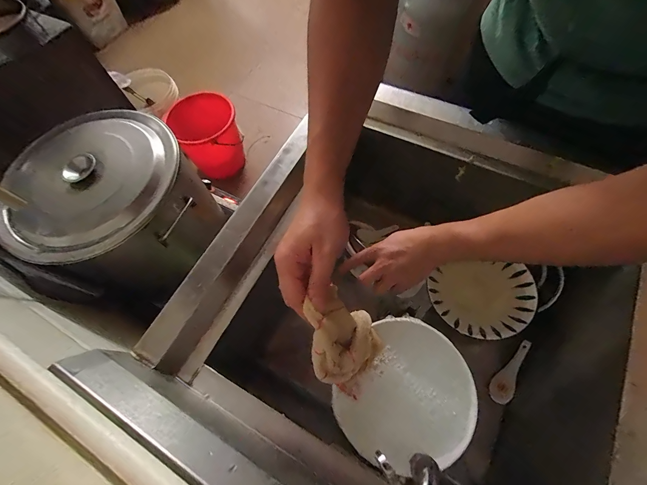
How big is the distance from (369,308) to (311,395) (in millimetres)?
207

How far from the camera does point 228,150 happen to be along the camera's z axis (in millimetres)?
1289

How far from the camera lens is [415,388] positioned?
1.304 ft

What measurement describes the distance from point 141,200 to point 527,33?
0.660m

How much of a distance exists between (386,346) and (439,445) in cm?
12.9

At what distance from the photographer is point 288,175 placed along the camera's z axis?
0.456 m

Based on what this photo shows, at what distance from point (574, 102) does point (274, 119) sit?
4.690 ft

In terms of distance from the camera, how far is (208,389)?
1.212 ft

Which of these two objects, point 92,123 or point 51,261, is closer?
point 51,261

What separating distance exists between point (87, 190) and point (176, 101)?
0.891 metres

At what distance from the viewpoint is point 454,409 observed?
1.244 feet

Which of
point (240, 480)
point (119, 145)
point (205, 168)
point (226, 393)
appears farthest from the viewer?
point (205, 168)

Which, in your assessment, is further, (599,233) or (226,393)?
(226,393)

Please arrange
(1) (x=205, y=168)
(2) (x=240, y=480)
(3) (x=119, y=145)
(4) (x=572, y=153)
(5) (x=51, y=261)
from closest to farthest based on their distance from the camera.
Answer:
(2) (x=240, y=480) → (4) (x=572, y=153) → (5) (x=51, y=261) → (3) (x=119, y=145) → (1) (x=205, y=168)

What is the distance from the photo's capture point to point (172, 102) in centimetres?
123.0

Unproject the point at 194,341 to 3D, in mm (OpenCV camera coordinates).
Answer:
(-169, 129, 380)

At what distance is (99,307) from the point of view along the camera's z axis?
71.4cm

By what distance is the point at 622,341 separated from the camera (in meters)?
0.374

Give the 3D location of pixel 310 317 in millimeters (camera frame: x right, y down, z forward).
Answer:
(-13, 77, 300)

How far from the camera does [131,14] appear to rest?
1.904 meters

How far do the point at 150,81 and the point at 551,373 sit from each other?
62.24 inches

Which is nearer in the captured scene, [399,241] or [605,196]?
[605,196]

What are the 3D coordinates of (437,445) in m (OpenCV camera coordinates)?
(0.141, 0.252, 0.363)
